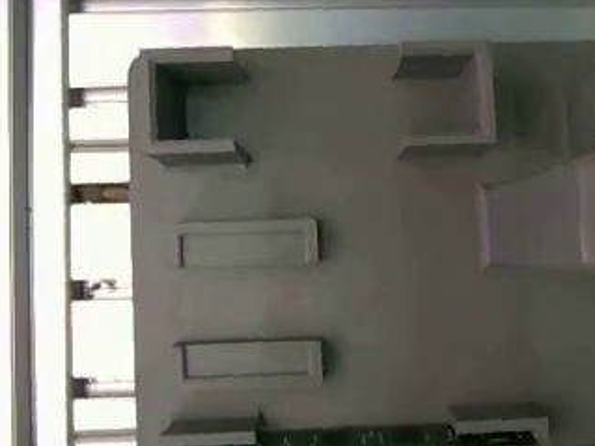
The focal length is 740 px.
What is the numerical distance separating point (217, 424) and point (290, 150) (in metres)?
0.111

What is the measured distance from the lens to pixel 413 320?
297 mm

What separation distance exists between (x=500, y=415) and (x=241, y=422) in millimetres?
100

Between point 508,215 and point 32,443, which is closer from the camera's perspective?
point 508,215

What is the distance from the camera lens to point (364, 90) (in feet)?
0.981

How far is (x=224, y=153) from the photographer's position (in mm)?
271

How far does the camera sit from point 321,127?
300 millimetres

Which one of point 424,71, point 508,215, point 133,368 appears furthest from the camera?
point 133,368

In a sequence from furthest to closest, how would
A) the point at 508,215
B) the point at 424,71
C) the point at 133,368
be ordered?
the point at 133,368
the point at 424,71
the point at 508,215

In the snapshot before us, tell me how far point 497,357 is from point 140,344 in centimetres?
14.3

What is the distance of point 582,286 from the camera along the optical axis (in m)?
0.297

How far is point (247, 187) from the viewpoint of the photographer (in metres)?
0.300

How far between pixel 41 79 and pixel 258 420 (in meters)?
0.165

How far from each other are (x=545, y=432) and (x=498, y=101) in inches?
5.16

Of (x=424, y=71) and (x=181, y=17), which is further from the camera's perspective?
(x=181, y=17)

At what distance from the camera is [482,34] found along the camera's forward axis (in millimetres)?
305

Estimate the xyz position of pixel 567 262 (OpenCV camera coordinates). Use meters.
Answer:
(0.066, 0.010, 0.176)

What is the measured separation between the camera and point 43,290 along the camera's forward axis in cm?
31.2

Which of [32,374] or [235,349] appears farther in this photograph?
[32,374]

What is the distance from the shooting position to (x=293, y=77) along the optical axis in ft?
0.988

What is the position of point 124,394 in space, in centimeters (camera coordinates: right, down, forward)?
(-7.1, 7.1, 31.2)

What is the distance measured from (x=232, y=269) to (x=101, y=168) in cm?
6.9

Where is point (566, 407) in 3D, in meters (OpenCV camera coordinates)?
(0.110, 0.075, 0.296)
